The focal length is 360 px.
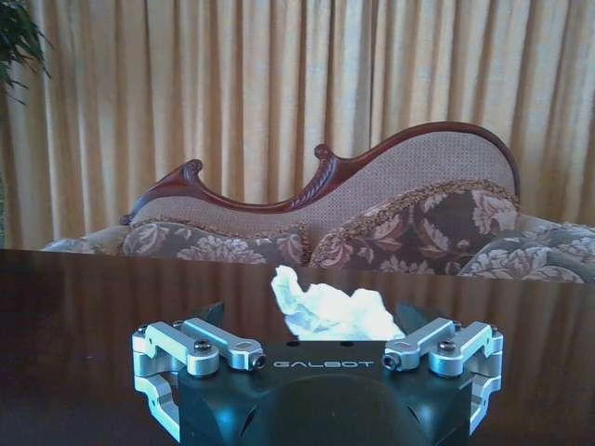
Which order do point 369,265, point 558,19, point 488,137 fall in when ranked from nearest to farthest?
point 369,265 → point 488,137 → point 558,19

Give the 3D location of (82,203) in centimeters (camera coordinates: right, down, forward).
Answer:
(-128.7, -12.7, 218.7)

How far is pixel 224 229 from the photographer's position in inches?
57.83

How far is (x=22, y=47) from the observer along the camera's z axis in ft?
5.515

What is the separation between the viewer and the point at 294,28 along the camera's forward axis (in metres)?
1.910

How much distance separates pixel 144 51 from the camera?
6.580 feet

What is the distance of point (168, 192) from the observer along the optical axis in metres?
1.577

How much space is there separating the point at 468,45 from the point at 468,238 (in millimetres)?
1240

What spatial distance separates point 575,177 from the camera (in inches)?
74.01

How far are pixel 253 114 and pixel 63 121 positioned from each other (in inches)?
44.61

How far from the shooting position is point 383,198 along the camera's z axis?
4.704 feet

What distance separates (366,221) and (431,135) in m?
0.481

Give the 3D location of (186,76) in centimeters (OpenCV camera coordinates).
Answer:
(-60.2, -82.9, 201.7)

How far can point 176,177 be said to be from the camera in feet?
5.180

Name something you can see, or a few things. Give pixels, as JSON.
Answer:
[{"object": "crumpled white tissue", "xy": [330, 309]}]

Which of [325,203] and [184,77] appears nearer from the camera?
[325,203]

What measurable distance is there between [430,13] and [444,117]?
1.779 ft

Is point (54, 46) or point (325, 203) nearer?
point (325, 203)
